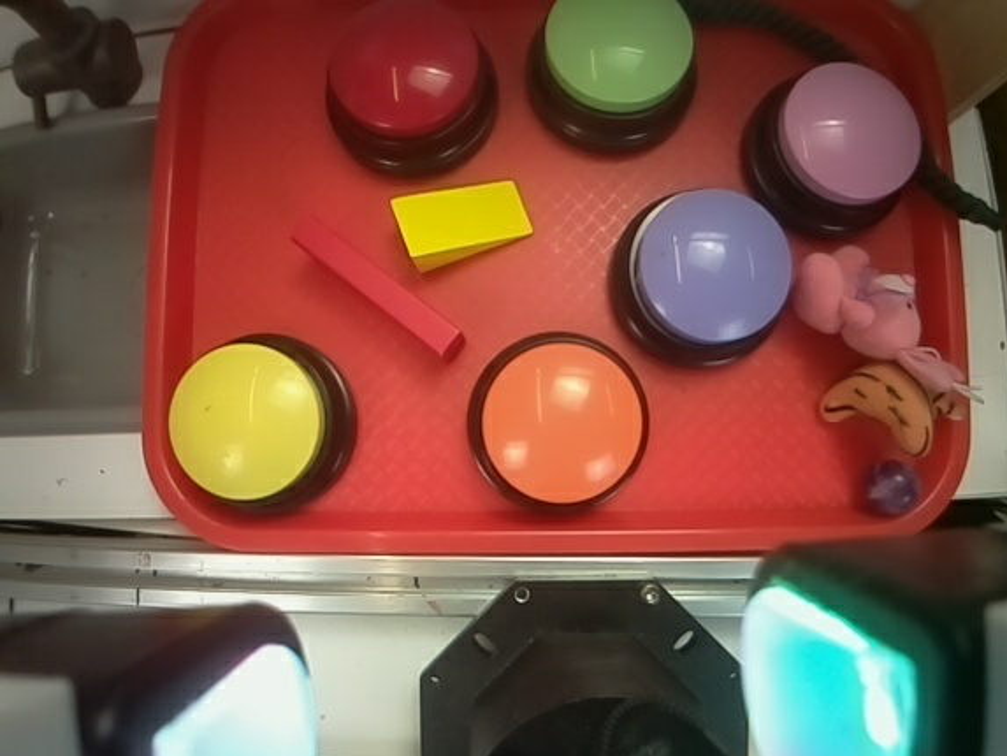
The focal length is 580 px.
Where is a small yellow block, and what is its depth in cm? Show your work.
Location: (447, 227)
Opposite edges: (404, 237), (520, 196)
Span in pixels = sqrt((520 - 404)^2 + (237 - 196)^2) = 123 px
Real span ≈ 6.1 cm
Depth = focal length * real span / span in pixels = 580 * 6.1 / 123 = 28.8 cm
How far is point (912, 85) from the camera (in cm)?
29.1
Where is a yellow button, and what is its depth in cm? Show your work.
Location: (248, 412)
Opposite edges: (190, 477), (300, 367)
Span in pixels = sqrt((300 - 190)^2 + (477 - 367)^2) = 156 px
Real span ≈ 7.0 cm
Depth = focal length * real span / span in pixels = 580 * 7.0 / 156 = 26.0 cm
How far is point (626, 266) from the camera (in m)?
0.27
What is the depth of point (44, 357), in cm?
33.5
